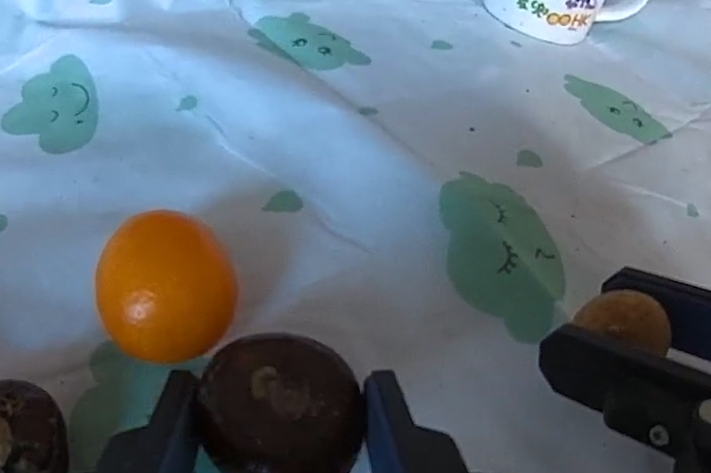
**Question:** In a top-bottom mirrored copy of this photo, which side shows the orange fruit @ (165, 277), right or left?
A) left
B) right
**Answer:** A

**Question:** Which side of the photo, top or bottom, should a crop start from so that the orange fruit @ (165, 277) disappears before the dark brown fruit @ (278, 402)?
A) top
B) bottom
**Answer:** A

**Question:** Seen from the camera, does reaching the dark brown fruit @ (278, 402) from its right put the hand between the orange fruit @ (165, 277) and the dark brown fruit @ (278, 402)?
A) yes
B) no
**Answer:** B

